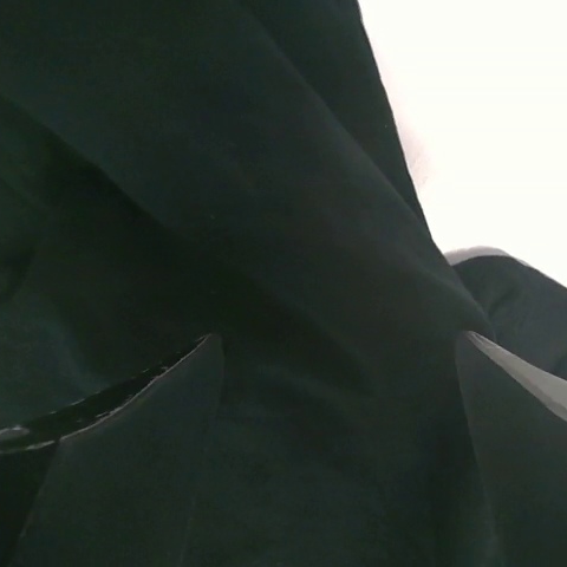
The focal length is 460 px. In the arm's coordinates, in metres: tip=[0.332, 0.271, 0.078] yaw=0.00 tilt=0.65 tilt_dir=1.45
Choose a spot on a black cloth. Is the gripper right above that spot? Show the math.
Black cloth: pixel (203, 180)
Where the gripper would land: (338, 343)
Error right in the image ~ -0.041 m
Error up in the image ~ 0.052 m
Image right, in the arm's axes = (cos(yaw), sin(yaw)) = (cos(0.00), sin(0.00)) = (1.000, 0.000)
Image up, in the arm's axes = (-sin(yaw), cos(yaw)) = (0.000, 1.000)
Move = error right * image right + error up * image up = -0.041 * (1.000, 0.000) + 0.052 * (0.000, 1.000) = (-0.041, 0.052) m
Goal = tip + move = (0.332, 0.271) + (-0.041, 0.052) = (0.291, 0.323) m
Length of the move = sqrt((-0.041)**2 + 0.052**2) = 0.066 m
Lined up (within 0.02 m)? 0.066 >= 0.02, so no
